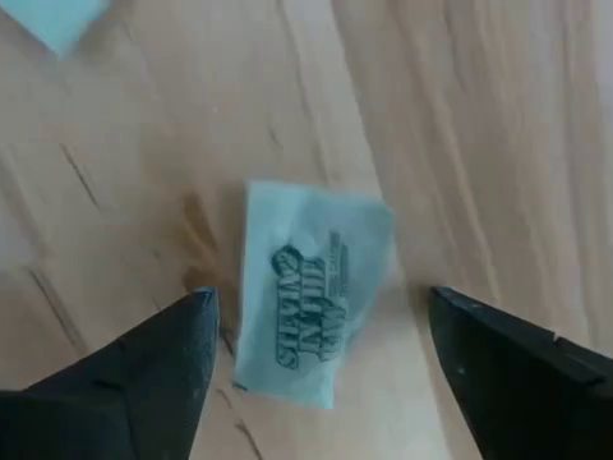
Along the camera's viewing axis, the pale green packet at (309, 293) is 0.100 m out.
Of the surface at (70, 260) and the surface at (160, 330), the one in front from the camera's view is the surface at (160, 330).
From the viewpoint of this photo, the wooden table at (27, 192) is 0.099 m away.
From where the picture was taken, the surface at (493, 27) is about 0.091 m away.
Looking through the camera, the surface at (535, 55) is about 0.093 m away.
